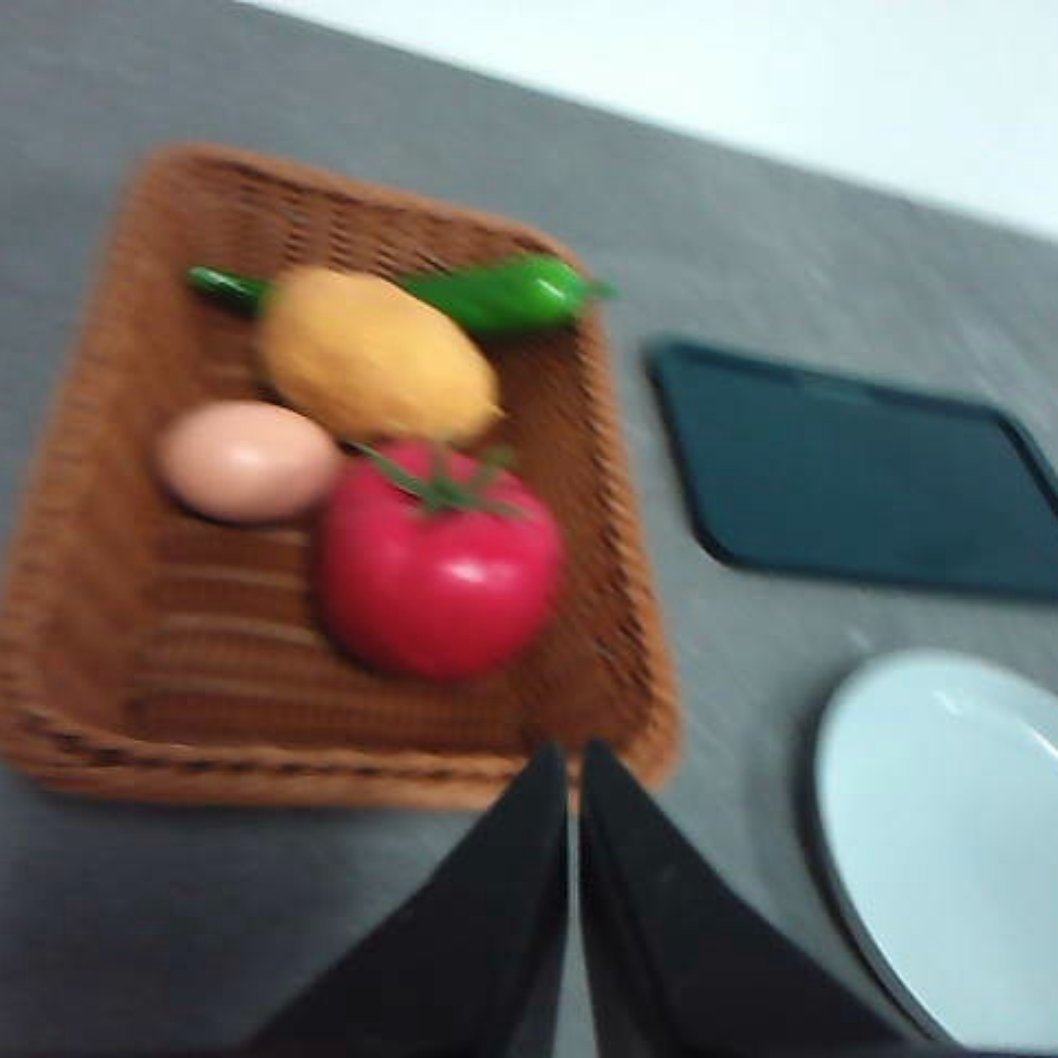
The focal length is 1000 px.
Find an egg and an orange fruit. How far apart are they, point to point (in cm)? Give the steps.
Egg: pixel (250, 463), depth: about 34.1 cm
Orange fruit: pixel (375, 355), depth: about 37.0 cm
Difference in the image plane: about 5.6 cm
Depth difference = 37.0 - 34.1 = 2.9 cm
Straight-line distance = sqrt(difference in the image plane^2 + depth difference^2) = sqrt(5.6^2 + 2.9^2) = 6.3 cm
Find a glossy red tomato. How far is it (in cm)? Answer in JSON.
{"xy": [437, 567], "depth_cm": 30.2}
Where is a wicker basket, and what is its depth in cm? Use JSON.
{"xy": [84, 594], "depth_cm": 29.3}
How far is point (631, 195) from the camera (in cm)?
66.7
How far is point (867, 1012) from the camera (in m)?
0.071
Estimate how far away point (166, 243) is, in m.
0.391
